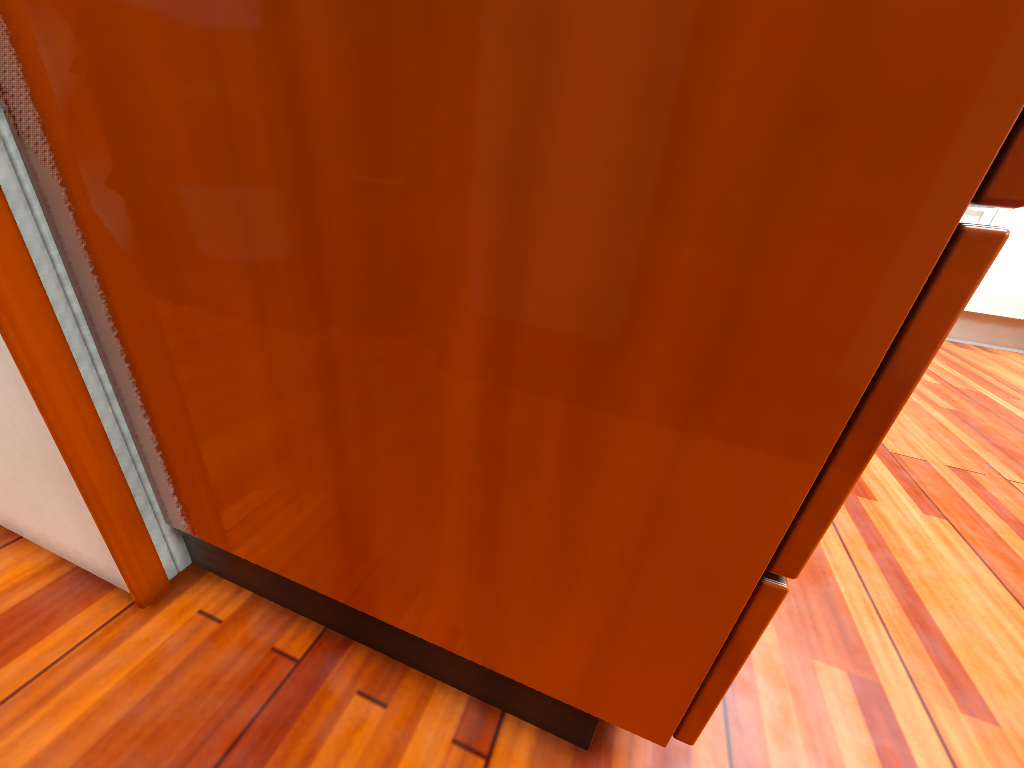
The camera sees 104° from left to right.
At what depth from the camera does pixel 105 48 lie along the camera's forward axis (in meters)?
0.238

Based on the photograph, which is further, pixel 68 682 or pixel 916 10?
pixel 68 682

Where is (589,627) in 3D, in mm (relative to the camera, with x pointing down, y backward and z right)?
(179, -297, 57)

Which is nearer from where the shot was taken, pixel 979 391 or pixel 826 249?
pixel 826 249

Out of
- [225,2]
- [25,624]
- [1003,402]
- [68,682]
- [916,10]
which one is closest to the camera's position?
[916,10]

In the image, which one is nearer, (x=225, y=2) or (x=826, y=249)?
(x=826, y=249)

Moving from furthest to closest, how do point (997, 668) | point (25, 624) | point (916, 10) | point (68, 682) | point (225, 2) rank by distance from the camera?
point (997, 668)
point (25, 624)
point (68, 682)
point (225, 2)
point (916, 10)

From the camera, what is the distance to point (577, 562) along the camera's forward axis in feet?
0.904

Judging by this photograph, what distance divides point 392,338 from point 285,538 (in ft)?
0.881

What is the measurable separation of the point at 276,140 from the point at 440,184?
0.103 metres

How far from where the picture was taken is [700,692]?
289 mm

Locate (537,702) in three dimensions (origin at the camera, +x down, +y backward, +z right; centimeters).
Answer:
(29.7, -37.7, 2.4)

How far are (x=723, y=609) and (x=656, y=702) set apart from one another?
118mm

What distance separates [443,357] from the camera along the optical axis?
245 mm

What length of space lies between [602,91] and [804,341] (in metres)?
0.137

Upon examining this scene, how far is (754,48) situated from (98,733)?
2.174 feet

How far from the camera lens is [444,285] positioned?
225 mm

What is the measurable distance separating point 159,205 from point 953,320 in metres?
0.438

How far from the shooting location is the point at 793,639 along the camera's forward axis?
1.646 ft

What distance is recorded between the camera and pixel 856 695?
450mm

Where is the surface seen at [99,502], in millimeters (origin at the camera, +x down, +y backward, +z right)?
(114, -390, -398)

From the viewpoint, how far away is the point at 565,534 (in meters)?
0.269

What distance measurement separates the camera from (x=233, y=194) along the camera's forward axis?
24.9 cm
